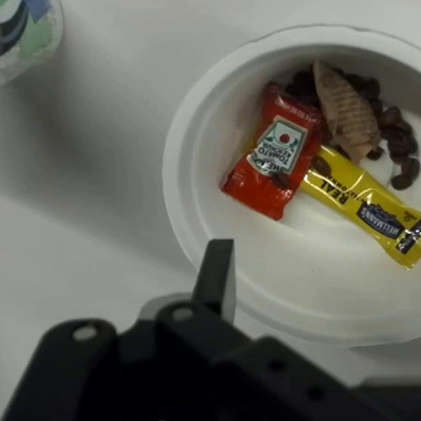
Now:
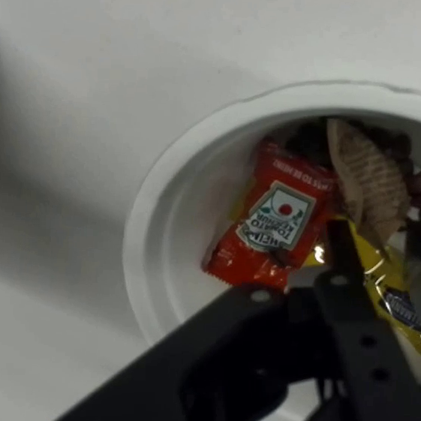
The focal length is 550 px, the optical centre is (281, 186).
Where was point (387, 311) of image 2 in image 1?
[363, 220]
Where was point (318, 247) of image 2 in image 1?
[310, 170]
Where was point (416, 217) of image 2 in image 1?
[385, 147]
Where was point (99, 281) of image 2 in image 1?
[136, 215]
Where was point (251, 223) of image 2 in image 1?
[258, 150]
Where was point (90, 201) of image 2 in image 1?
[132, 146]
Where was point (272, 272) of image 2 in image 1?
[275, 193]
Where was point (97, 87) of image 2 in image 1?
[142, 51]
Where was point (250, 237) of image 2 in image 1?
[257, 163]
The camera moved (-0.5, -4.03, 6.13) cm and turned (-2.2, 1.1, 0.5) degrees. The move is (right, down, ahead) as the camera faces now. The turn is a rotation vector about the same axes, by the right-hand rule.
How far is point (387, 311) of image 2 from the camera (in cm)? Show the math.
Match in image 1: (363, 220)
Lens distortion: small
Without the rotation = (363, 220) rotated by (2.2, -1.1, -0.5) degrees = (352, 198)
Disparity in y = 198 − 311 = -113 px
Pixels from centre = 198 − 186 = 12 px
Depth = (focal length × move down − pixels from centre × move ahead) / disparity = (550 × (-4.03) − 12 × 6.13) / (-113) = (-2216.5 − 73.56) / (-113) = -2290.06 / (-113) = 20.3 cm
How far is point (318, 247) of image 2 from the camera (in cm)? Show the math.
Match in image 1: (310, 170)
Lens distortion: small
Without the rotation = (310, 170) rotated by (2.2, -1.1, -0.5) degrees = (299, 149)
Disparity in y = 149 − 247 = -98 px
Pixels from centre = 149 − 186 = -37 px
Depth = (focal length × move down − pixels from centre × move ahead) / disparity = (550 × (-4.03) − (-37) × 6.13) / (-98) = (-2216.5 − (-226.81)) / (-98) = -1989.69 / (-98) = 20.3 cm
